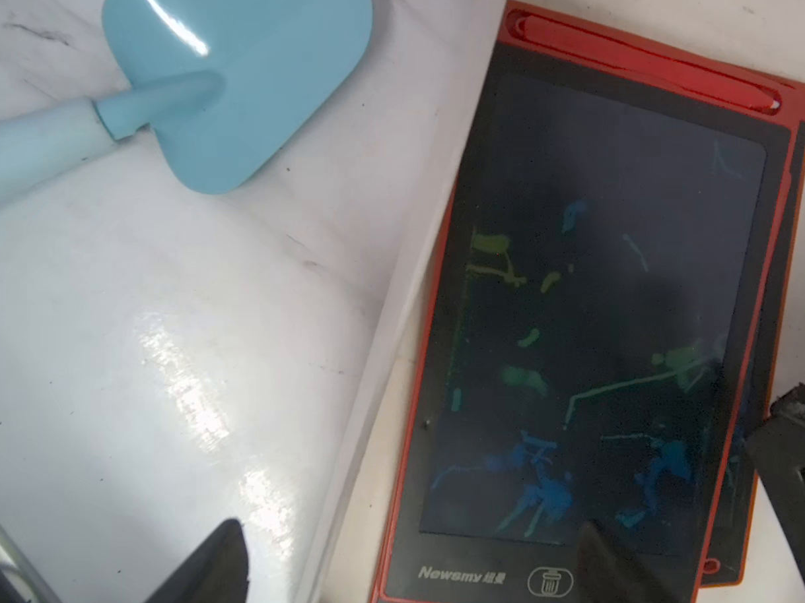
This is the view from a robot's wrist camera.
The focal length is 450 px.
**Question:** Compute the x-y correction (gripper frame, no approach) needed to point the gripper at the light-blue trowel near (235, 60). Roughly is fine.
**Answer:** Move the gripper 7 cm left and 9 cm up.

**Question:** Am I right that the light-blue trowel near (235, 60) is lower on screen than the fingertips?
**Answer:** No.

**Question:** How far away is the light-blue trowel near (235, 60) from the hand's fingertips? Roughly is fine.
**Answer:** Around 16 cm, I'd say.

